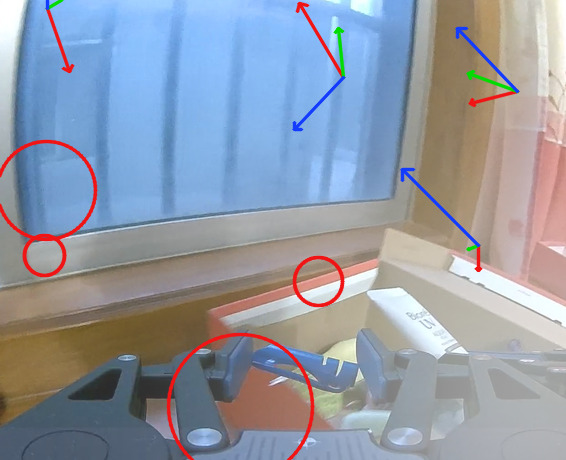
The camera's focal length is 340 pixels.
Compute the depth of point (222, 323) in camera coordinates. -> It's about 11.1 inches away.
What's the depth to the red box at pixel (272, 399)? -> It's about 9.1 inches away.
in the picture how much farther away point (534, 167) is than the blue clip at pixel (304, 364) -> 15.4 inches behind.
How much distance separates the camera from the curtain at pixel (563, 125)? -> About 23.2 inches from the camera.
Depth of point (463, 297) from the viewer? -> It's roughly 13.6 inches from the lens.
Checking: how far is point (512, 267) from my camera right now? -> Around 24.0 inches.
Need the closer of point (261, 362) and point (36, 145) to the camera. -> Point (261, 362), it seems.
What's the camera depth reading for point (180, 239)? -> Point (180, 239) sits about 18.0 inches away.
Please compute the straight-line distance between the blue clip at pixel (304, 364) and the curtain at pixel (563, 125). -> 34.1 inches or so.
